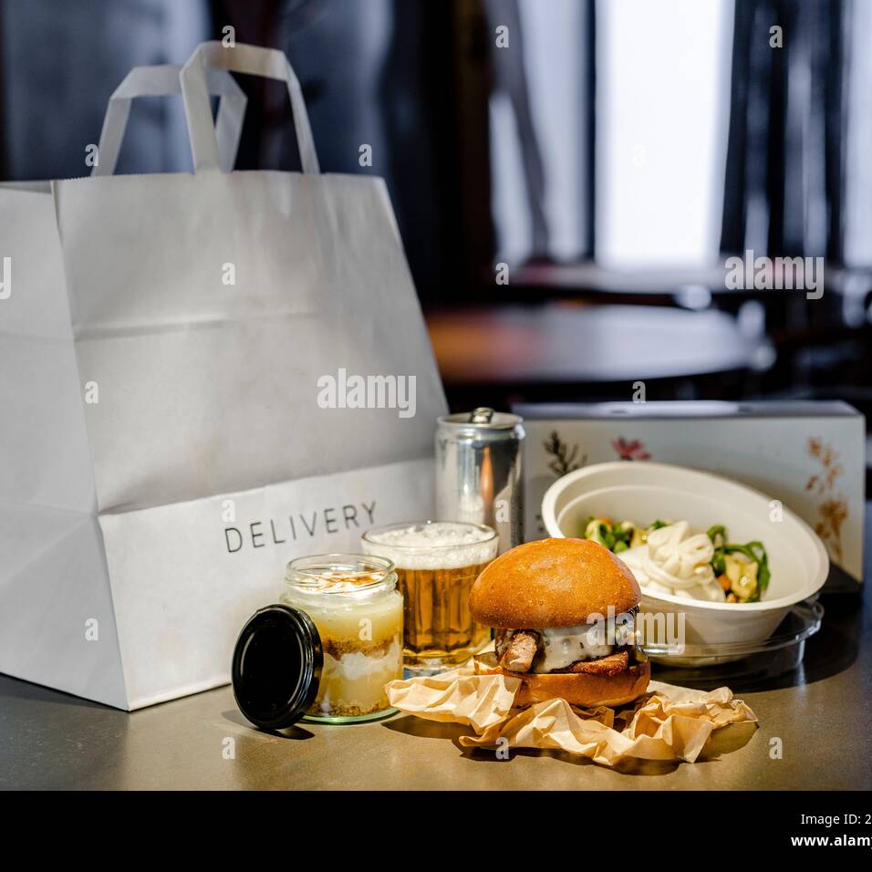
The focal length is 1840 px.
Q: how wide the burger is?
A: 0.111m
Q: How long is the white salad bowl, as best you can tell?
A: 0.186m
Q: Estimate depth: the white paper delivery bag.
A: 1.135m
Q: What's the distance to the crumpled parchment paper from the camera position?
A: 1.045m
